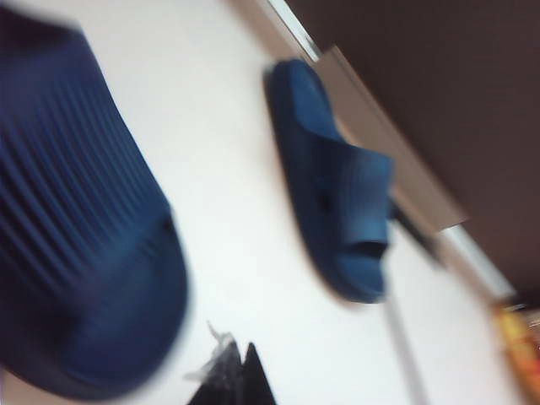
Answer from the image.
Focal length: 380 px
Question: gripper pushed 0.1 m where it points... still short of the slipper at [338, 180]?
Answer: Yep.

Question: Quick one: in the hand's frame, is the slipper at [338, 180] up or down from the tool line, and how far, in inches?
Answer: Down 3.1 in.

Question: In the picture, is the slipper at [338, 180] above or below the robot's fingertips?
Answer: Above.

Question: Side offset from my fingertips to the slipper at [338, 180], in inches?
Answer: Right 2.6 in.

